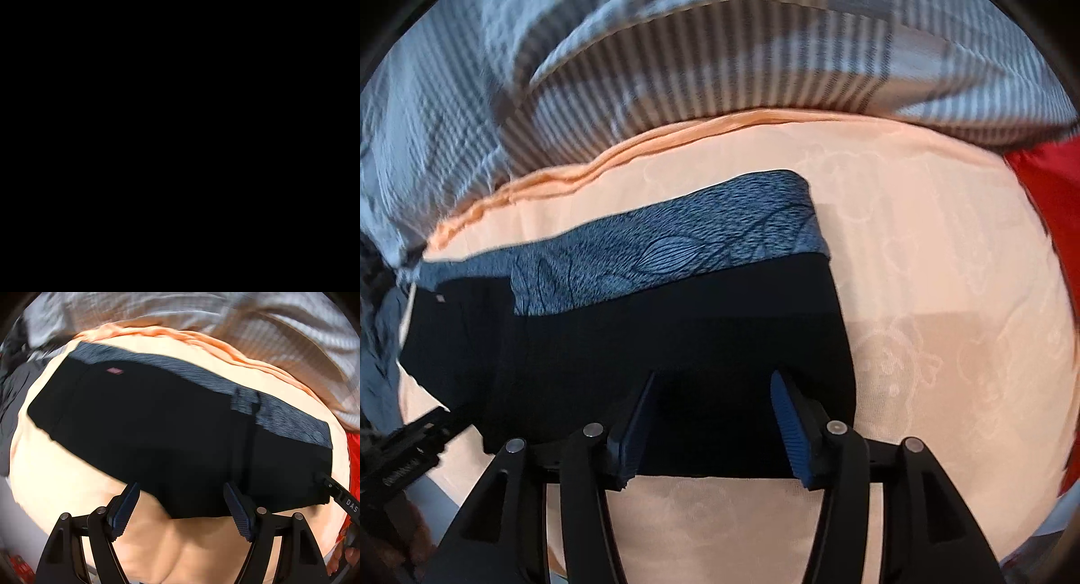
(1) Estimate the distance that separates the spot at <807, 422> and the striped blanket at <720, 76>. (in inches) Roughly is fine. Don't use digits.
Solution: nine inches
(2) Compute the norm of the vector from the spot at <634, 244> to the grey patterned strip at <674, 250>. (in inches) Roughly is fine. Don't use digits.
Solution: one inch
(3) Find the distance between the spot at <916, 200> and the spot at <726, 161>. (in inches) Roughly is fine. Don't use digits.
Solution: six inches
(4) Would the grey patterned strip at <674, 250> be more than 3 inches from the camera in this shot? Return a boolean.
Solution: true
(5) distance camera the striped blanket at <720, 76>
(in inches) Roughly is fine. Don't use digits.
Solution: six inches
